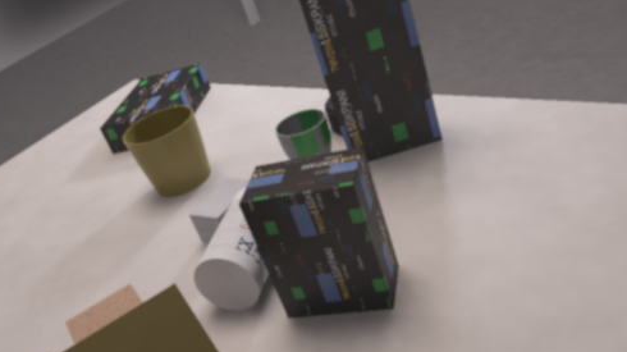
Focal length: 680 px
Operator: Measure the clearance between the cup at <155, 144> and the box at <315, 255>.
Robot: 23.9 cm
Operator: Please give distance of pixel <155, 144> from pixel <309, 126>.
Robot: 17.0 cm
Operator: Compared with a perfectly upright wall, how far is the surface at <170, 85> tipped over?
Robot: 90°
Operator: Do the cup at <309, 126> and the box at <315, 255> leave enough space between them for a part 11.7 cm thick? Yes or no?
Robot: Yes
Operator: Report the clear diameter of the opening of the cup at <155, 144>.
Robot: 8.4 cm
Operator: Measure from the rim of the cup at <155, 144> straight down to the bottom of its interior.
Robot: 7.5 cm
